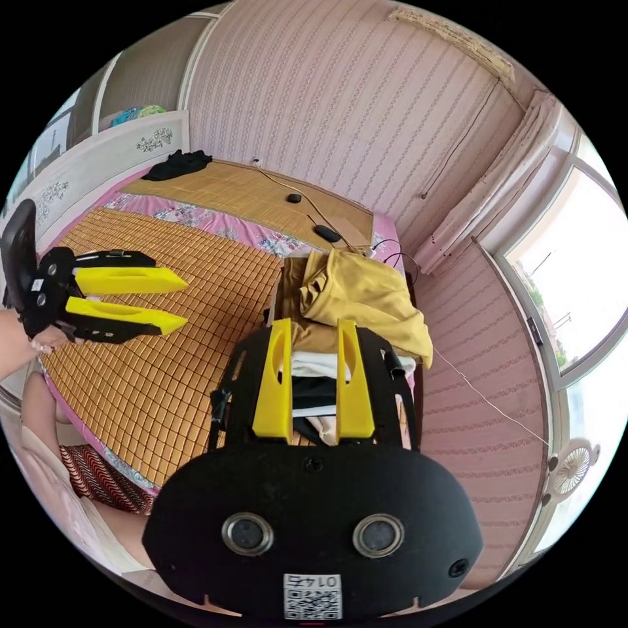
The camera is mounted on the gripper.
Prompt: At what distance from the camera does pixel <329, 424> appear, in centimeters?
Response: 34.6

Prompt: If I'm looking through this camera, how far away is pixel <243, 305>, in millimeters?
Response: 552

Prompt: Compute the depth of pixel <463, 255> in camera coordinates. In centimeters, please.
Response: 108.7

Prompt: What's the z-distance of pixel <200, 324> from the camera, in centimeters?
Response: 47.4

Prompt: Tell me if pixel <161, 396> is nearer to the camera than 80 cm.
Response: yes

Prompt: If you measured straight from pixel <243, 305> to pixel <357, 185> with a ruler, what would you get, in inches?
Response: 53.2

